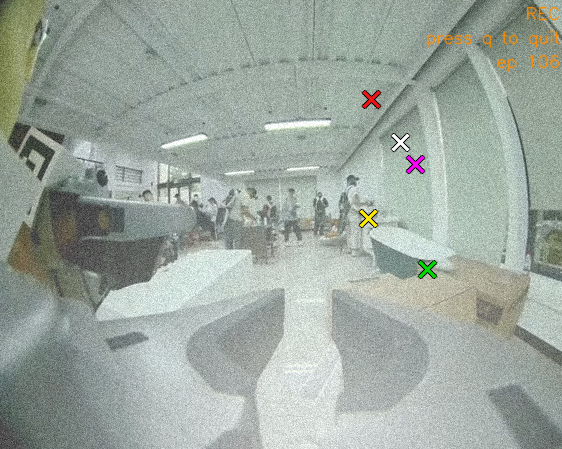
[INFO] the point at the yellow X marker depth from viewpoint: 9 ft
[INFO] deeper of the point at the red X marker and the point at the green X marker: The point at the red X marker
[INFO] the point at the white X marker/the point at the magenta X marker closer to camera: The point at the magenta X marker
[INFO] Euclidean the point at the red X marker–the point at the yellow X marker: 7 ft
